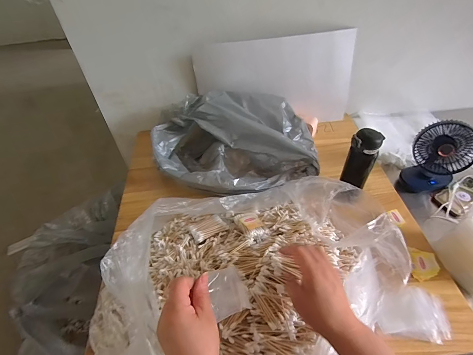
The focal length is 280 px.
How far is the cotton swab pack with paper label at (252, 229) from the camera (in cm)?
60.2
